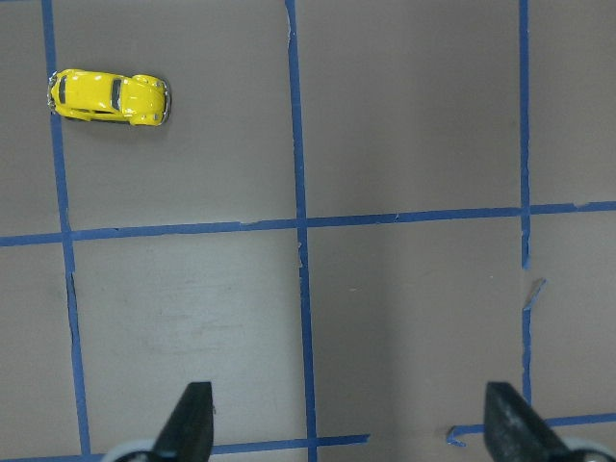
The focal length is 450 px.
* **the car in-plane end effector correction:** left 0.21 m; up 0.16 m
